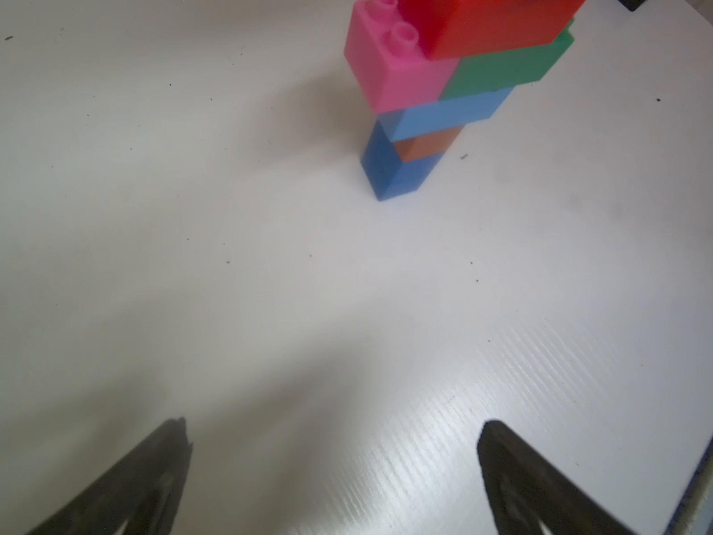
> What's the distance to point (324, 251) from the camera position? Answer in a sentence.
Point (324, 251) appears at a camera distance of 17.2 cm.
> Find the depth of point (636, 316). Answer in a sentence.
In camera coordinates, point (636, 316) has a depth of 21.7 cm.
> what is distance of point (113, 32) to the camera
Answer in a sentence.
From the viewpoint of this photo, point (113, 32) is 18.2 cm away.
